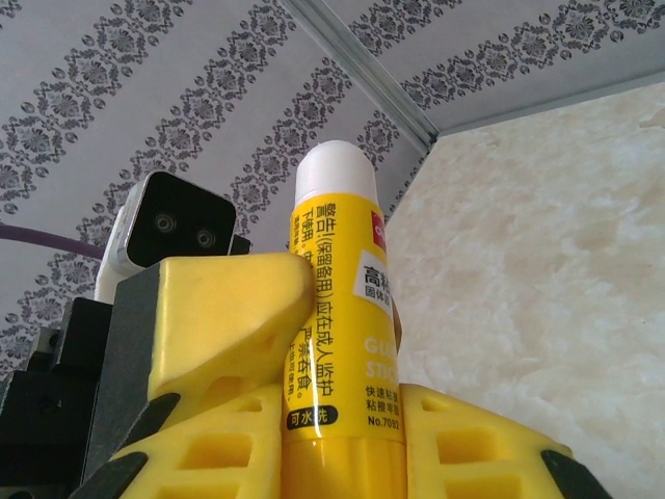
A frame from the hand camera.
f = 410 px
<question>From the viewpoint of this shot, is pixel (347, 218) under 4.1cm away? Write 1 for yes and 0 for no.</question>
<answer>0</answer>
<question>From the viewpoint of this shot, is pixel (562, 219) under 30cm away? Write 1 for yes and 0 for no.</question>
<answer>0</answer>
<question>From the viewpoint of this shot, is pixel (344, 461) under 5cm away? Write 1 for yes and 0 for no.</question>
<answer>0</answer>
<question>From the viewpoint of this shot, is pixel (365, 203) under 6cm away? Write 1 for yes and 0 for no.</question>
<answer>0</answer>
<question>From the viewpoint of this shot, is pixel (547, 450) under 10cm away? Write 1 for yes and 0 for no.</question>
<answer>1</answer>
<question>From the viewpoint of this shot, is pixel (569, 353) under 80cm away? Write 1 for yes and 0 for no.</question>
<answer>1</answer>
